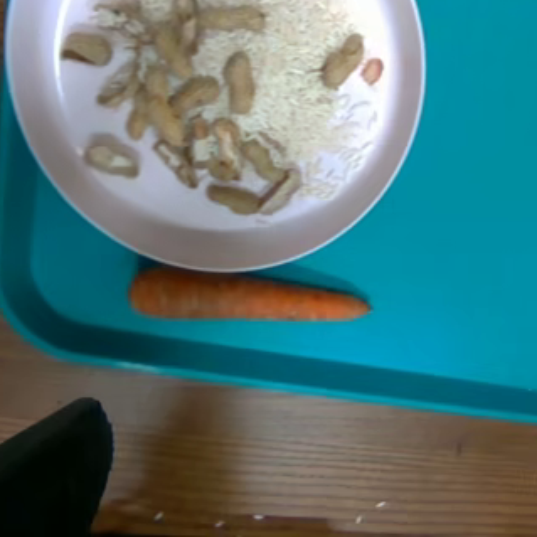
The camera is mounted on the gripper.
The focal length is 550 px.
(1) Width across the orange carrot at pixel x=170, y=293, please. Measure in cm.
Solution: It's about 2.1 centimetres across.
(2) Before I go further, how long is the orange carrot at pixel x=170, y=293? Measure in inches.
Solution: It's 5.0 inches long.
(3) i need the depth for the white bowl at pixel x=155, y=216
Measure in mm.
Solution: It's roughly 278 millimetres from the lens.
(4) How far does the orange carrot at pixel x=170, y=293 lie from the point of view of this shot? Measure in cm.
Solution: Close to 27.4 centimetres.
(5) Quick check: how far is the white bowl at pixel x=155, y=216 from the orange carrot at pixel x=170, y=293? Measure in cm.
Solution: I get 4.0 centimetres.
